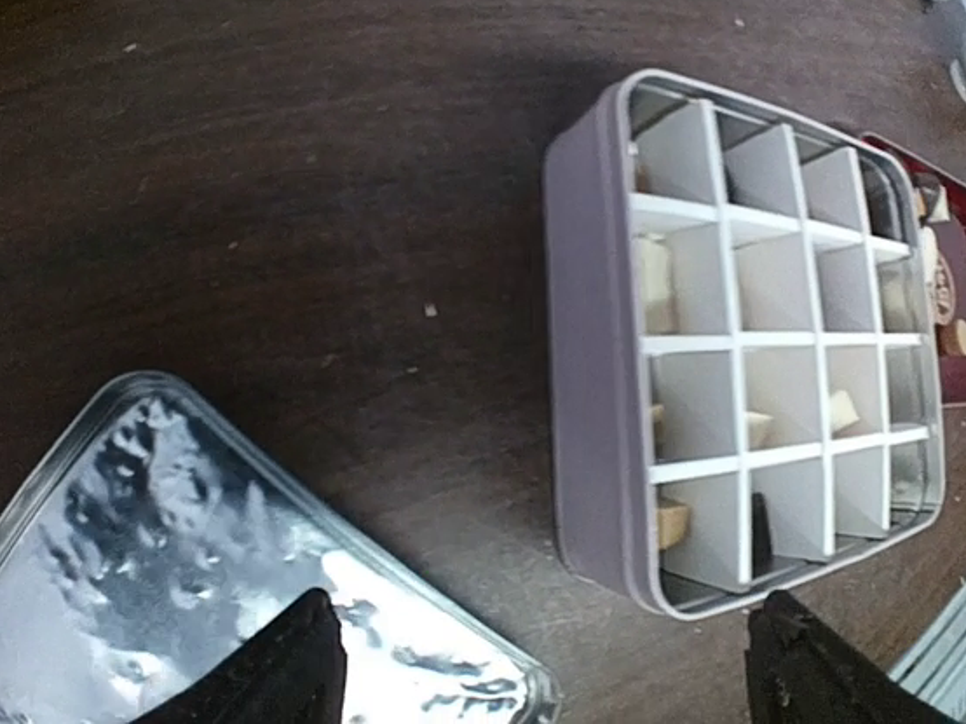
> How far to the left or right of where the gripper is pointing is the white divided box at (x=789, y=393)? No need to be exact.
Right: 0.10 metres.
> How much approach distance remains between the fingertips and the white divided box? No need to be exact.
0.12 metres.
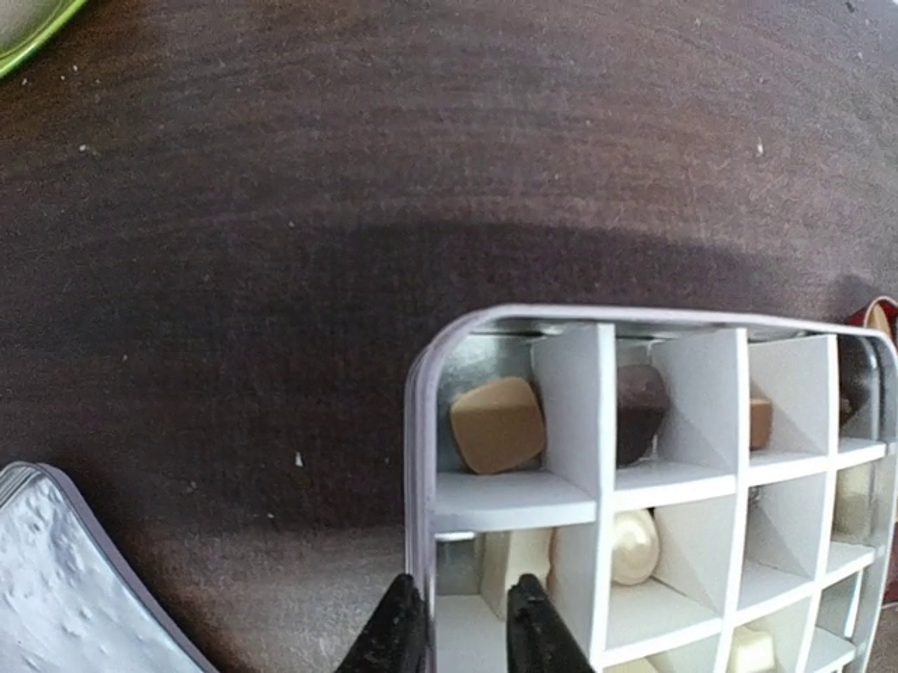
> How far to the left or right of where the gripper is pointing is the white divided box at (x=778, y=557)? No need to be exact.
Right: 0.11 metres.
> How much approach distance remains between the fingertips and the white divided box? No need to be exact.
0.03 metres.
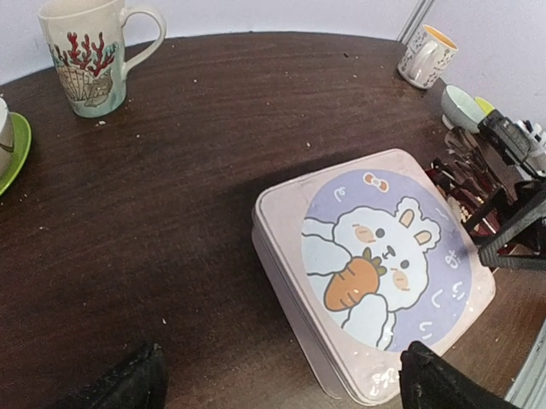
> How far to the left or right of where the gripper is pointing is the bunny lid at (x=380, y=264)? No need to be exact.
Right: 0.07 metres.
> How much approach distance remains between the fingertips and the bunny lid at (x=380, y=264)? No need to be exact.
0.11 metres.
